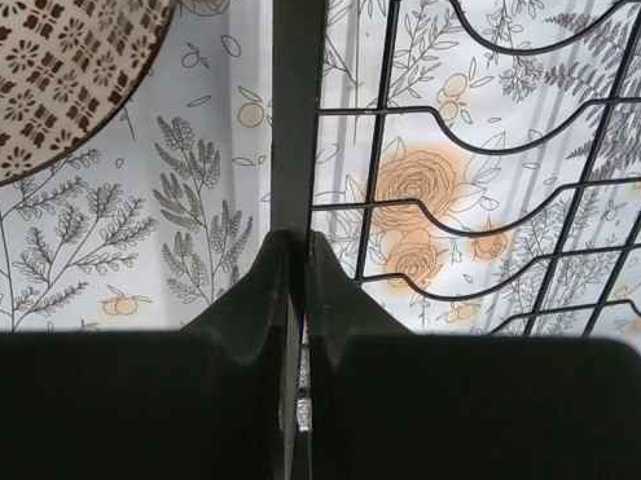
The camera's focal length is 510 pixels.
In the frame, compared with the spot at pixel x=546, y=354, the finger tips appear higher.
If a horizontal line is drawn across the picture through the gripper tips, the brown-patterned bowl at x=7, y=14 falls above it.
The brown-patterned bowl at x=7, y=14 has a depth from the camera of 12.9 centimetres.
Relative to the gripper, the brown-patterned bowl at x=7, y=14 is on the left.
